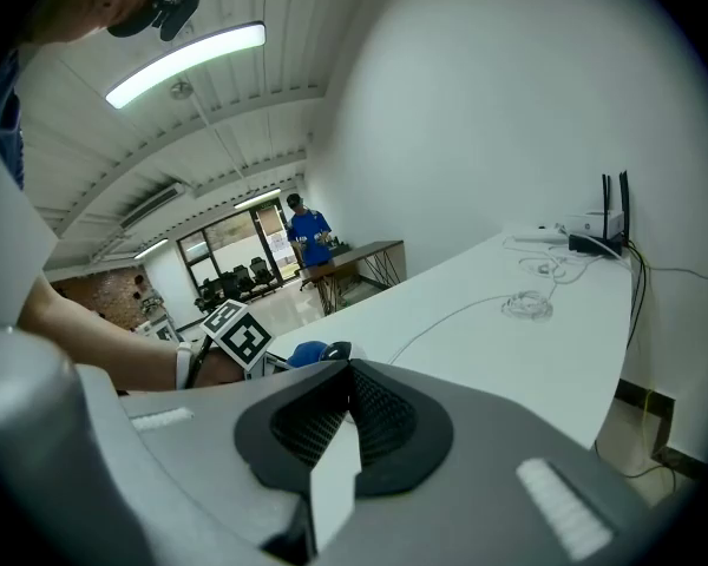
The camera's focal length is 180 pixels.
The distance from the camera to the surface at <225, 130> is 5 feet.
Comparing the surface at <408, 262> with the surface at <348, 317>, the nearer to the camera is the surface at <348, 317>.
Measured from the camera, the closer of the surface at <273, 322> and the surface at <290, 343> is the surface at <290, 343>.
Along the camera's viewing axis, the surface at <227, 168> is 8 feet out.
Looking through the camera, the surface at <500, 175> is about 2 feet away.
